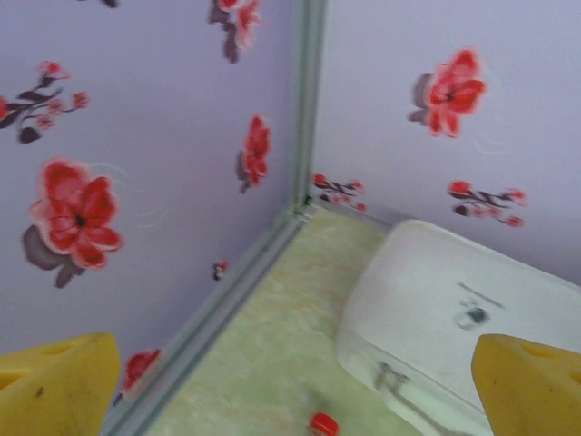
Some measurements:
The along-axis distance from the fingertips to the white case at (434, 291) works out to 258 millimetres.
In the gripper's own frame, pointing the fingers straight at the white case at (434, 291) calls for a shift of 163 millimetres to the right and 207 millimetres down.
